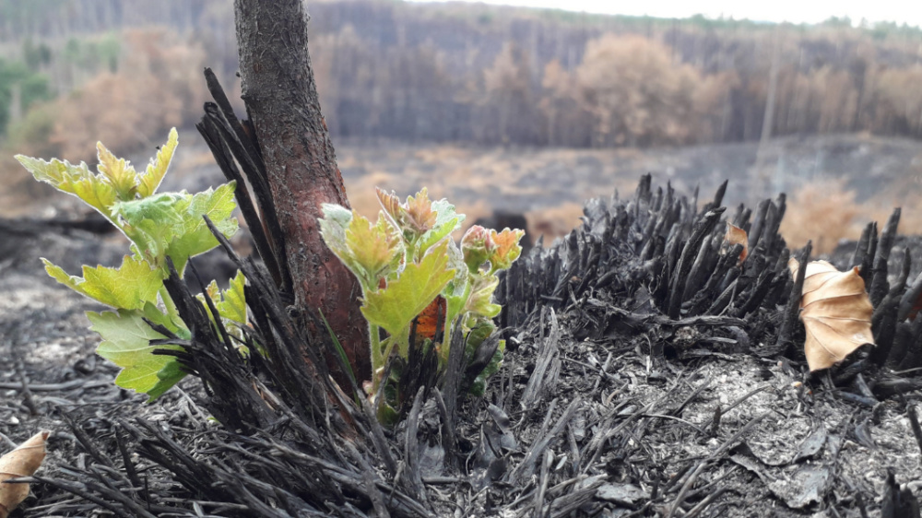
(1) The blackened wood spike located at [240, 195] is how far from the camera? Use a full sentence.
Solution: The blackened wood spike located at [240, 195] lies at roughly 40.9 cm from the camera.
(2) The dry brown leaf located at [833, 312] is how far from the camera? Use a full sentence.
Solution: The dry brown leaf located at [833, 312] lies at roughly 40.7 cm from the camera.
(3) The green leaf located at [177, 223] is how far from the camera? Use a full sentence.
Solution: The green leaf located at [177, 223] lies at roughly 37.1 cm from the camera.
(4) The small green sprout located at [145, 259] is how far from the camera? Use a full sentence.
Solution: The small green sprout located at [145, 259] lies at roughly 37.6 cm from the camera.
